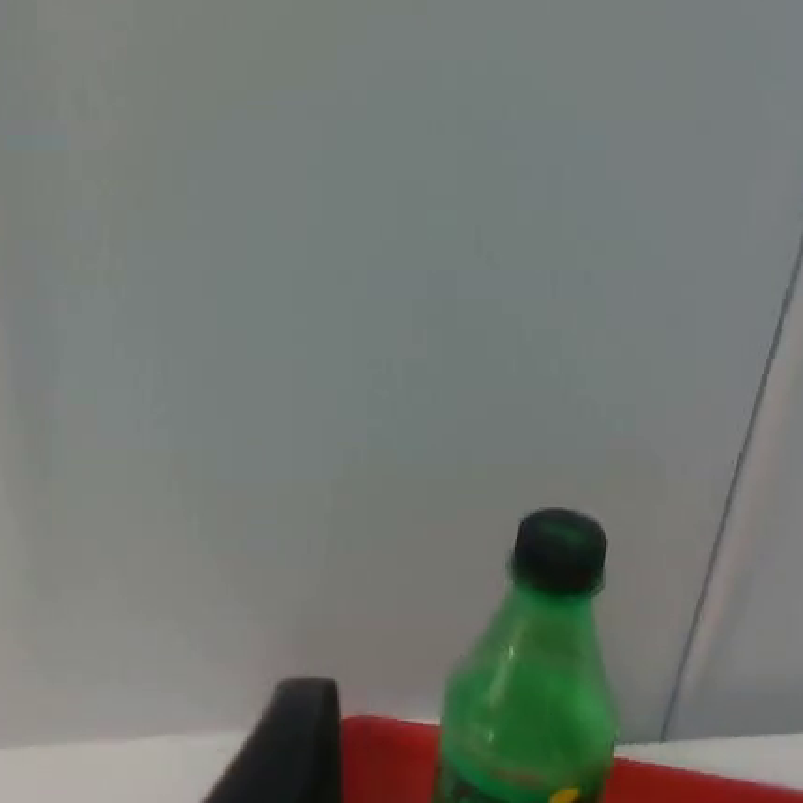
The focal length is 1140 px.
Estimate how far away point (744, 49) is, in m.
0.439
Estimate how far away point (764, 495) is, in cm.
56.5
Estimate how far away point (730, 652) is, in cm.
62.3
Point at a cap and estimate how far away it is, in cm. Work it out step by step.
Pixel: (560, 549)
Opposite edges: (513, 552), (605, 552)
Apparent size = 605 − 513 = 92 px
Real size ≈ 2.9 cm
Distance = focal length × real size / apparent size = 1140 × 2.9 / 92 = 35.9 cm
